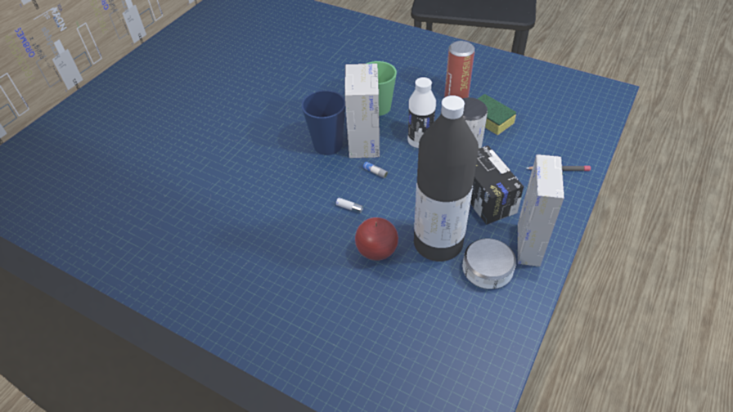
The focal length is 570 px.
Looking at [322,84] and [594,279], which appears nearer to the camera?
[322,84]

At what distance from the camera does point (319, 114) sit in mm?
1161

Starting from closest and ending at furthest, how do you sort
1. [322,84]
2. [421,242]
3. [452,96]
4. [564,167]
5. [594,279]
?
[452,96] < [421,242] < [564,167] < [322,84] < [594,279]

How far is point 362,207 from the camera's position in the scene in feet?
3.468

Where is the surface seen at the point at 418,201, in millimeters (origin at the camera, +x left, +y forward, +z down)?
(-83, 906, -7)

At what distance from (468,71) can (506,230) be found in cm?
36.9

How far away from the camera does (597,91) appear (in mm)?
1275

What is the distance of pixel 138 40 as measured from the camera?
1446mm

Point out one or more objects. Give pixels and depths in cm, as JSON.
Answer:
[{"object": "can", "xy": [488, 263], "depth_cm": 93.3}, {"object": "bottle", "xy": [444, 183], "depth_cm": 83.4}, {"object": "box", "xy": [494, 188], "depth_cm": 99.1}, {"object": "sponge", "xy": [497, 114], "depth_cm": 118.3}]

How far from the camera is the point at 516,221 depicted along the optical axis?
1035mm

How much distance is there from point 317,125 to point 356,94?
10.6 centimetres

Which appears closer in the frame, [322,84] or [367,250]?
[367,250]

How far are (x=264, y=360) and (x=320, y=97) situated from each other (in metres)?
0.532

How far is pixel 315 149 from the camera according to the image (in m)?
1.168

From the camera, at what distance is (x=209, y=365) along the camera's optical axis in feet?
1.222

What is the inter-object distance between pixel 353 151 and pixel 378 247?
0.274 metres

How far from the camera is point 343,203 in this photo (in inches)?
41.71

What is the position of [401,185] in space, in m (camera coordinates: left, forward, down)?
(-0.068, 1.103, -0.041)
